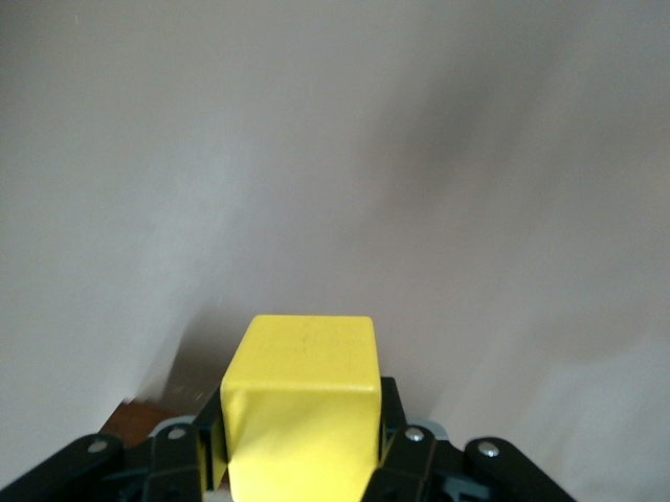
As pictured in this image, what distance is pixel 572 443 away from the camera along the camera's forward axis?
0.608 metres

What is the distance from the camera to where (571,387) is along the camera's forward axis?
0.582m

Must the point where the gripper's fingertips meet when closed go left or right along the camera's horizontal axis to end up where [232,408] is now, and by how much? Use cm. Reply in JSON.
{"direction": "left", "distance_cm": 2.1}

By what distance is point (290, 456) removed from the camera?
0.418 feet

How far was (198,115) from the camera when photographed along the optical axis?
0.462 m

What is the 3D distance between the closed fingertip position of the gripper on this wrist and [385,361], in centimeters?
40.8

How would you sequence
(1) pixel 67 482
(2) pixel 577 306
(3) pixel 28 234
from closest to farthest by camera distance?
(1) pixel 67 482, (3) pixel 28 234, (2) pixel 577 306

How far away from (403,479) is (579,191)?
0.525 meters

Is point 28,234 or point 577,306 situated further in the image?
point 577,306

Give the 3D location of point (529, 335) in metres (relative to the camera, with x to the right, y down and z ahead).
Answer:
(0.264, 0.114, 0.556)

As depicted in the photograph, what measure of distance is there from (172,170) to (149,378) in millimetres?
278

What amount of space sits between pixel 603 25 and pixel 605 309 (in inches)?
14.03

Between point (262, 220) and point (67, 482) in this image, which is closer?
point (67, 482)

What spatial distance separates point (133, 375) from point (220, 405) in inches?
18.96

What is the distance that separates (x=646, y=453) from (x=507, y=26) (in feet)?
2.148

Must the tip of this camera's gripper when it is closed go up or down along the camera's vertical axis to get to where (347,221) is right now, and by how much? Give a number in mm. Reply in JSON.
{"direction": "up", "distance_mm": 99}

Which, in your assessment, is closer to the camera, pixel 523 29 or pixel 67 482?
pixel 67 482

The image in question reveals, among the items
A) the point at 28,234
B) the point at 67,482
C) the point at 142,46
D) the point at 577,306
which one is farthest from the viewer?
the point at 577,306

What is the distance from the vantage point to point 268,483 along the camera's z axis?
131mm

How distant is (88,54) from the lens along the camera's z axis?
0.440 metres

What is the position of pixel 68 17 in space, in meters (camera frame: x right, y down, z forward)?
(-0.288, -0.252, 0.430)

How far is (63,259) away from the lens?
1.619 ft

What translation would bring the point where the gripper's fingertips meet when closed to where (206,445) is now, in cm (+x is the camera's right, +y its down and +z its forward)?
(-2.8, -0.3, -4.5)

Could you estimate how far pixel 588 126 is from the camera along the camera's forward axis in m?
0.488

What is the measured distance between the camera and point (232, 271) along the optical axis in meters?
0.510

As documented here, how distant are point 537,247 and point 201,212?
428 mm

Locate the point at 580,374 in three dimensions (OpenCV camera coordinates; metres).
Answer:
(0.349, 0.176, 0.577)
